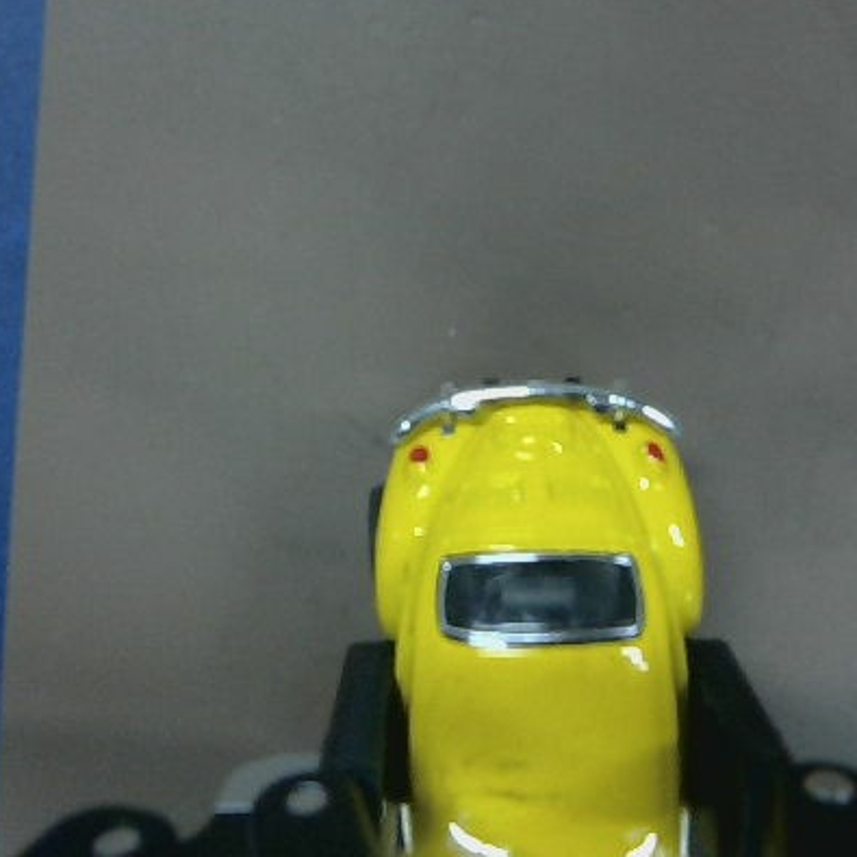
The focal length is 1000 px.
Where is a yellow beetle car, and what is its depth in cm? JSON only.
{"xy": [534, 638], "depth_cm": 13.0}
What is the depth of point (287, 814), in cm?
10.8
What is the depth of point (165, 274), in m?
0.193
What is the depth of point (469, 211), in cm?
18.9
